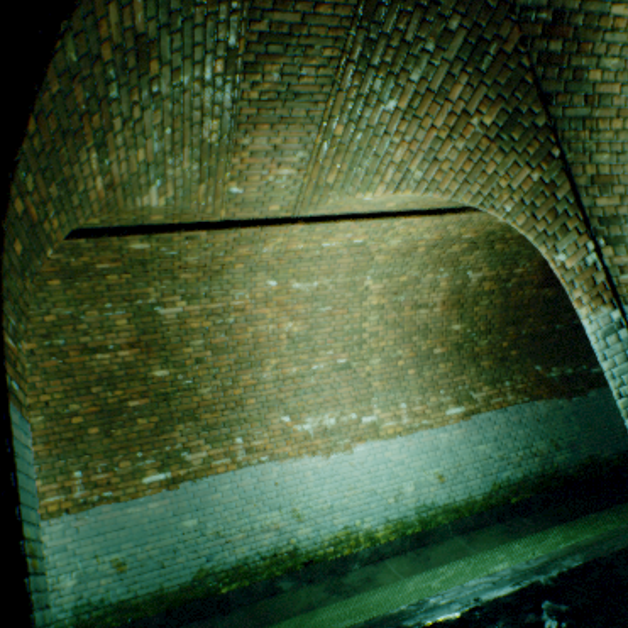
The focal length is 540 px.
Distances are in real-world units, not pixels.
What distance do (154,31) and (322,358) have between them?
18.0 feet

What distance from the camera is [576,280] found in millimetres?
4905

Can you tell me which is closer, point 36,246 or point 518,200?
point 36,246

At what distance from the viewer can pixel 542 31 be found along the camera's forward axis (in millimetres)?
4397

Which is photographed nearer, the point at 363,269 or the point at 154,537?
the point at 154,537

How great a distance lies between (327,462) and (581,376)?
551cm

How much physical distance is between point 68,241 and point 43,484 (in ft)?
11.3

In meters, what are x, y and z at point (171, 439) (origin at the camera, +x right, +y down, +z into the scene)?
(-2.05, 1.87, 8.01)

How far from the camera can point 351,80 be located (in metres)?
5.14

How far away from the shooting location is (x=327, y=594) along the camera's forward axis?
23.2ft

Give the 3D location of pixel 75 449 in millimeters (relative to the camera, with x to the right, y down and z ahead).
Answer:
(-3247, 1910, 7668)

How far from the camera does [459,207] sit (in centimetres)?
764

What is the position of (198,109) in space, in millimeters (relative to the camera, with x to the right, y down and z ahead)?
(-928, -1669, 4990)

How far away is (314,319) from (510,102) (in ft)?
15.0

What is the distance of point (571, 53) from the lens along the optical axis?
4545 millimetres

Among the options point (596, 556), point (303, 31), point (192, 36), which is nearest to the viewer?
point (596, 556)

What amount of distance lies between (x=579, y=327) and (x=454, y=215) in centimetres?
467

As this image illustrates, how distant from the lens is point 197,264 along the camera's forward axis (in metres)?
7.22

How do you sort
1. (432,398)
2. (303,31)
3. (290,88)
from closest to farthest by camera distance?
(303,31) < (290,88) < (432,398)

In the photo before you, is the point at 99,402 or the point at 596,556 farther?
the point at 99,402

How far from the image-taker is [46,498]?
7.38 meters

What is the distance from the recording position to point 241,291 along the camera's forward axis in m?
7.97

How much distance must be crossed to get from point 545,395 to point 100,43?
29.1 feet
